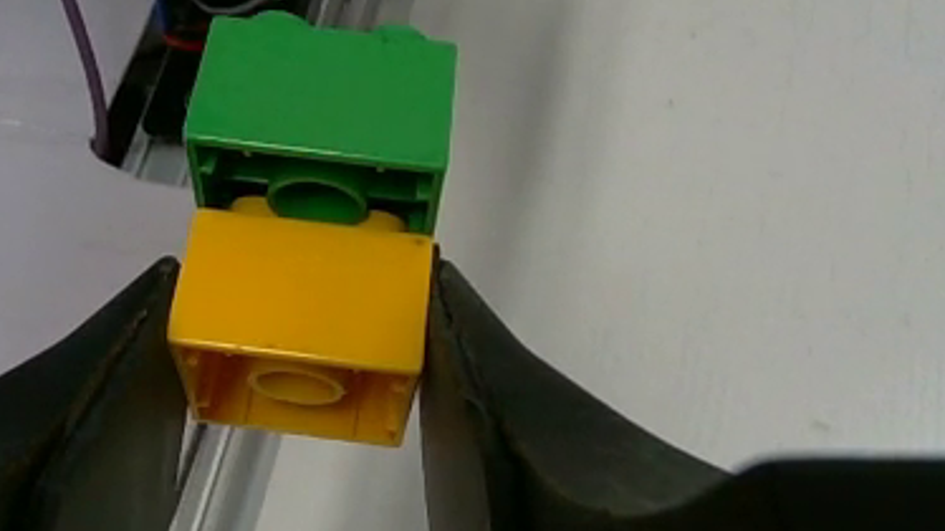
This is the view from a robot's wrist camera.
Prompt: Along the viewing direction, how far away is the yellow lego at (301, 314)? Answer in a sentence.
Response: Relative to the camera, the yellow lego at (301, 314) sits at a depth of 122 mm.

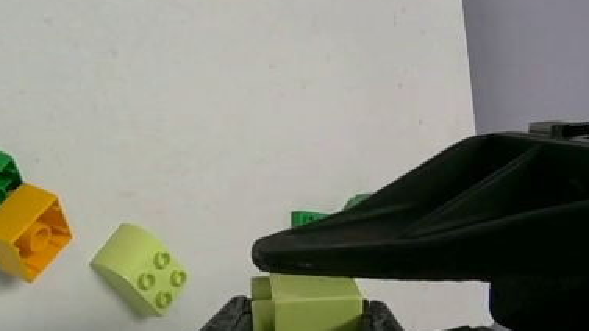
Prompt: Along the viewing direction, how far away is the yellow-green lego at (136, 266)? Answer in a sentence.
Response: Relative to the camera, the yellow-green lego at (136, 266) sits at a depth of 342 mm.

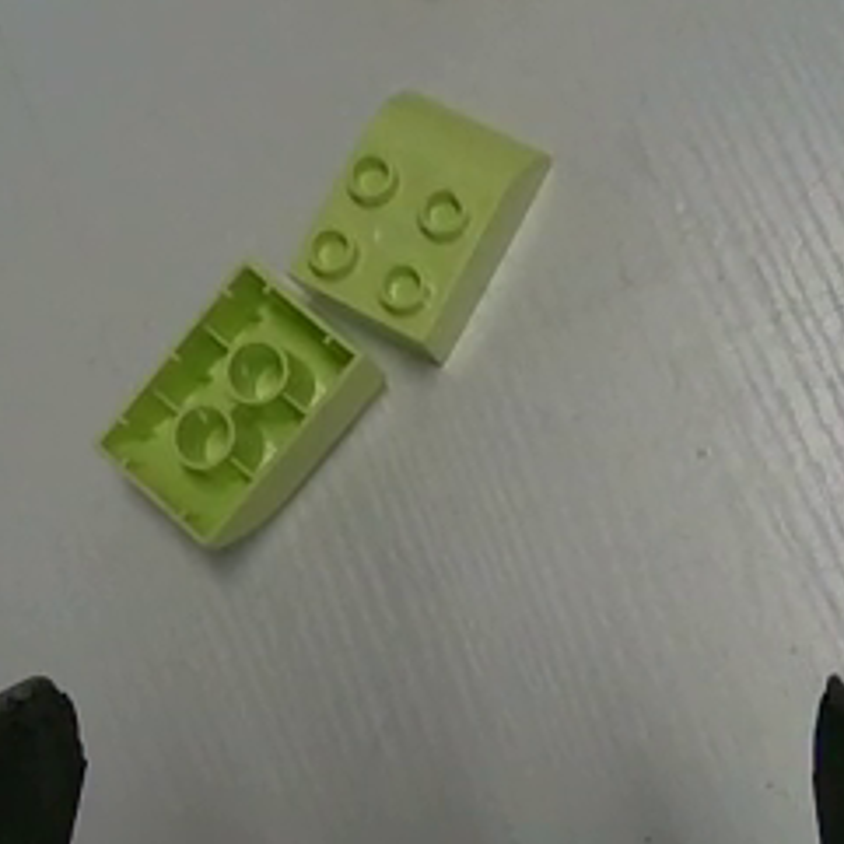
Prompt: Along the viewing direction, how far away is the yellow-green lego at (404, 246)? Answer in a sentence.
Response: Relative to the camera, the yellow-green lego at (404, 246) sits at a depth of 262 mm.

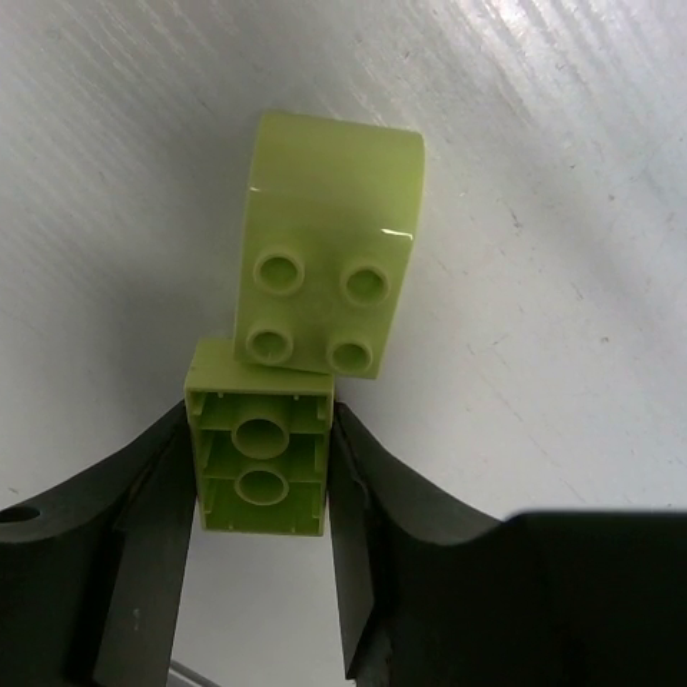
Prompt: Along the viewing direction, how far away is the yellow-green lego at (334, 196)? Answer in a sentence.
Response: Relative to the camera, the yellow-green lego at (334, 196) sits at a depth of 101 mm.

